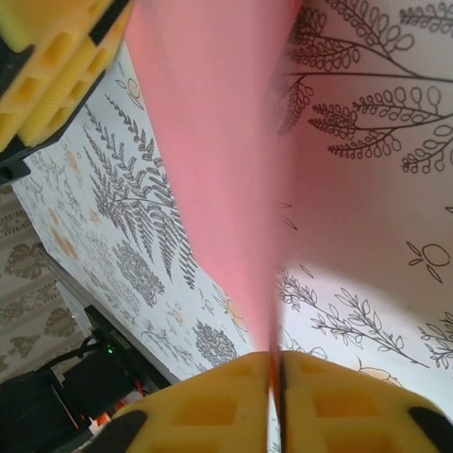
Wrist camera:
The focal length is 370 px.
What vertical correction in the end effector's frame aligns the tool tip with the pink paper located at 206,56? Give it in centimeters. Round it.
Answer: 7 centimeters up.
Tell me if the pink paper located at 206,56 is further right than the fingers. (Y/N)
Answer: N.
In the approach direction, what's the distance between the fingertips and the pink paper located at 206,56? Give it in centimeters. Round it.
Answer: 4 centimeters.
